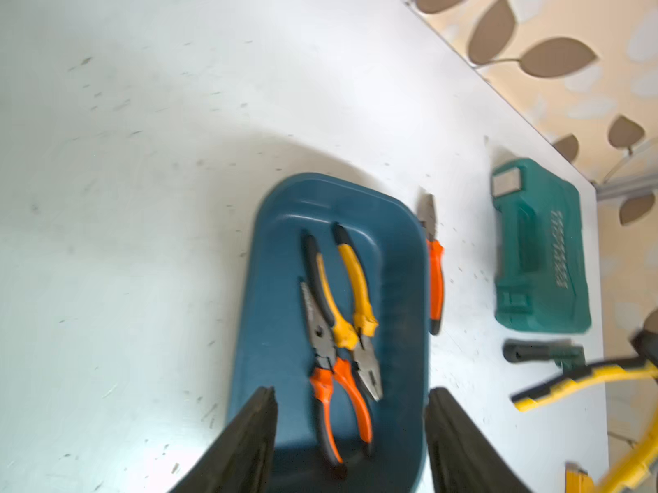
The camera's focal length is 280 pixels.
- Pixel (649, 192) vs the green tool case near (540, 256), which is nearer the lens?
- the green tool case near (540, 256)
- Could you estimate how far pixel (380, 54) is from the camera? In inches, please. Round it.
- about 14 in
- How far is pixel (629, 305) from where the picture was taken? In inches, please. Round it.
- about 23 in
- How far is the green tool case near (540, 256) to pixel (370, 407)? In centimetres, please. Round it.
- about 32 cm
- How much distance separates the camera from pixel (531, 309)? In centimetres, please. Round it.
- about 35 cm
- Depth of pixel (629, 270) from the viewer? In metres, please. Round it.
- about 0.58 m
